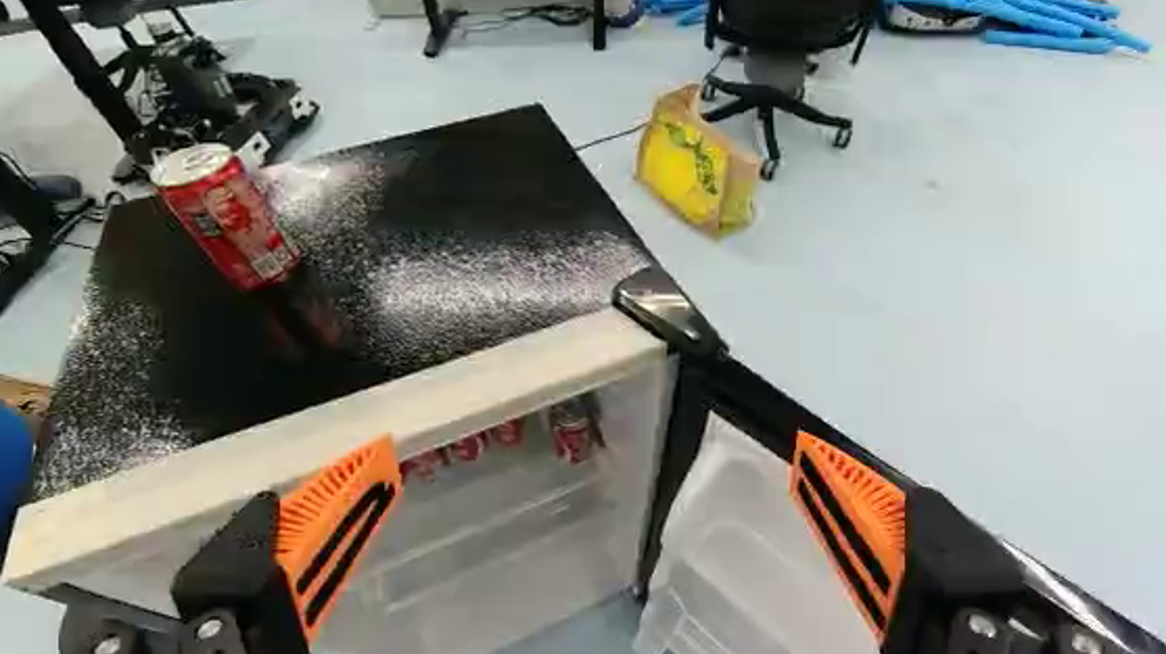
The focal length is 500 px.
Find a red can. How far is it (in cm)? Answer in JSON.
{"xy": [232, 220], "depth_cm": 36.8}
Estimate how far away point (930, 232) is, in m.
1.613
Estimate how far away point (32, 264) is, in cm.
162.2
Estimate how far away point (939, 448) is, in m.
1.159
